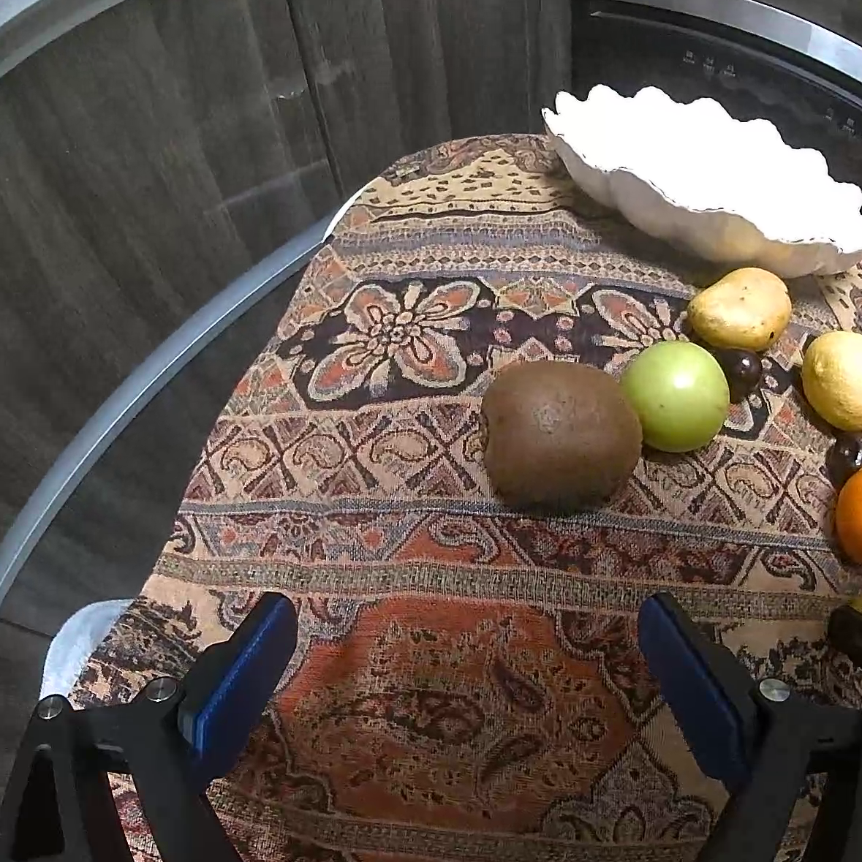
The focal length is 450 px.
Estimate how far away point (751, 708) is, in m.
0.06
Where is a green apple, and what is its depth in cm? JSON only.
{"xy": [677, 390], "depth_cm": 16.4}
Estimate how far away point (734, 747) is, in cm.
5.7
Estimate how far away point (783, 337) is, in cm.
22.5
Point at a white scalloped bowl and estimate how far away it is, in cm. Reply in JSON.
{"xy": [705, 182], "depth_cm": 30.7}
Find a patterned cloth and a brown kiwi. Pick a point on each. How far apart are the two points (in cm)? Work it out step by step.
Patterned cloth: pixel (466, 746), depth ≈ 13.9 cm
Brown kiwi: pixel (564, 436), depth ≈ 15.3 cm
Difference across the image ≈ 11.5 cm
Depth difference = 15.3 - 13.9 = 1.4 cm
Straight-line distance = √(difference across the image² + depth difference²) = √(11.5² + 1.4²) = 11.6 cm
